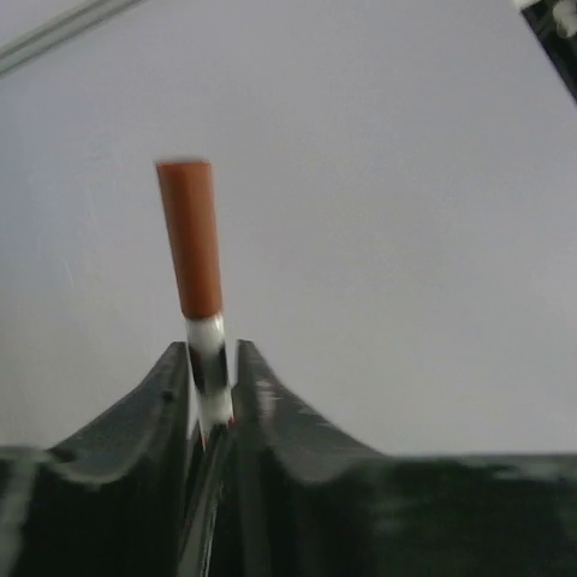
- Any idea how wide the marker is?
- 0.4 inches
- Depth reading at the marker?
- 4.3 inches
